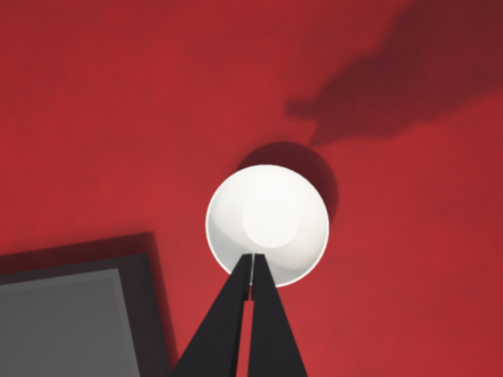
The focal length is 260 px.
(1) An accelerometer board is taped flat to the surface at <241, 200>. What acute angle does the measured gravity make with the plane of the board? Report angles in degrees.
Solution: ~46°
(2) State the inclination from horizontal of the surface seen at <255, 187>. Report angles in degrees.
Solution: ~45°
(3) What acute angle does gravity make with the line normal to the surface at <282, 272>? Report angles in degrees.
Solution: ~60°
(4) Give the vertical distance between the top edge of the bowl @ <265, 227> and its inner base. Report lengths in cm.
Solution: ~3.5 cm
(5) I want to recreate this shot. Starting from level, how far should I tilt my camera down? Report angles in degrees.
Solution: ~79°
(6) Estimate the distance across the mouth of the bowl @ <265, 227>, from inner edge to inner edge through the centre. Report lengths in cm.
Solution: ~10.2 cm
